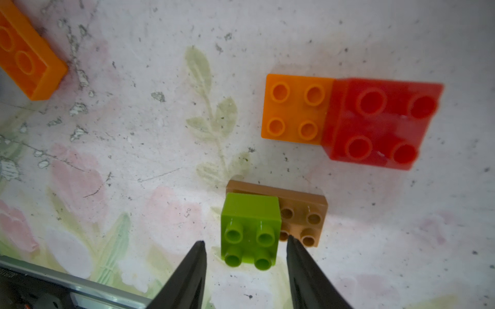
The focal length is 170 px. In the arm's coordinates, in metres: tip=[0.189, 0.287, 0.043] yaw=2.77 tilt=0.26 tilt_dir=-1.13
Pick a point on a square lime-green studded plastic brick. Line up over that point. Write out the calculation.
Square lime-green studded plastic brick: pixel (250, 224)
Going straight down, the gripper lands at: (246, 249)
Gap right in the image: about 0.002 m
Gap up in the image: about 0.016 m
Image right, in the arm's axes = (cos(yaw), sin(yaw)) = (cos(2.77), sin(2.77)) = (-0.932, 0.363)
Image up, in the arm's axes = (-sin(yaw), cos(yaw)) = (-0.363, -0.932)
Move = gap right * image right + gap up * image up = 0.002 * (-0.932, 0.363) + 0.016 * (-0.363, -0.932) = (-0.008, -0.014) m
Target = tip + move = (0.189, 0.287) + (-0.008, -0.014) = (0.181, 0.273) m
Distance to move = sqrt((-0.008)^2 + (-0.014)^2) = 0.016 m
Lined up before moving (within 0.02 m)? 0.016 < 0.02, so yes
